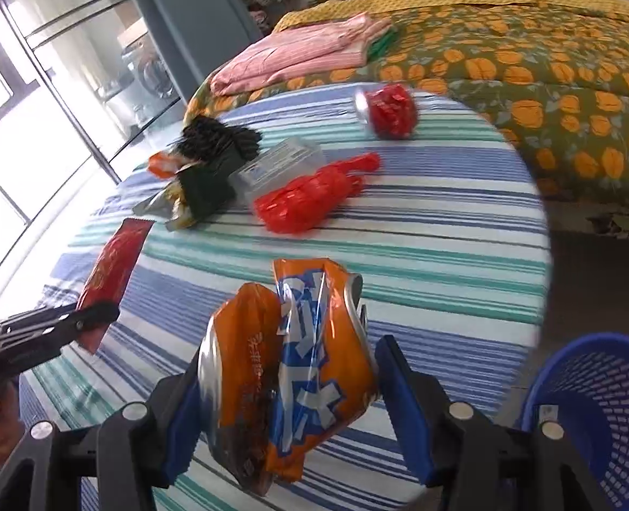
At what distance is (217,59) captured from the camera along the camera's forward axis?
1.624m

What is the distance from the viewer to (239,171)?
33.5cm

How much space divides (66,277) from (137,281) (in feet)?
0.646

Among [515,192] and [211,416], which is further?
[515,192]

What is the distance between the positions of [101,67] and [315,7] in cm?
226.7

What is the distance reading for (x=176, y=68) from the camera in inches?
60.97

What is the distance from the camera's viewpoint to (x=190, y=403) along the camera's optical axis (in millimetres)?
79

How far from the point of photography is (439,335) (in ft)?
0.606

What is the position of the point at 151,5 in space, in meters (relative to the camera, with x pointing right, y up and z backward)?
(-0.850, 1.374, -1.250)

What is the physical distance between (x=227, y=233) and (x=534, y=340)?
0.278m

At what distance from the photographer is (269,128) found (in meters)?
0.470

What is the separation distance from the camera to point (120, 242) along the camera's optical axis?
0.799ft

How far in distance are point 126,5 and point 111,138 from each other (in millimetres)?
1287

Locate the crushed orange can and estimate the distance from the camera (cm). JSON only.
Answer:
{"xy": [289, 374], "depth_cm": 9.2}

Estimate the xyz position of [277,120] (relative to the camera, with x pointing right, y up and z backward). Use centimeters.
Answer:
(-5.5, 20.9, -48.1)

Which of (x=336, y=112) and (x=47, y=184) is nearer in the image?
(x=336, y=112)

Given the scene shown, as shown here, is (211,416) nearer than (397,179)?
Yes

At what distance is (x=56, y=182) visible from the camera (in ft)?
7.649

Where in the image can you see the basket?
[619,407]
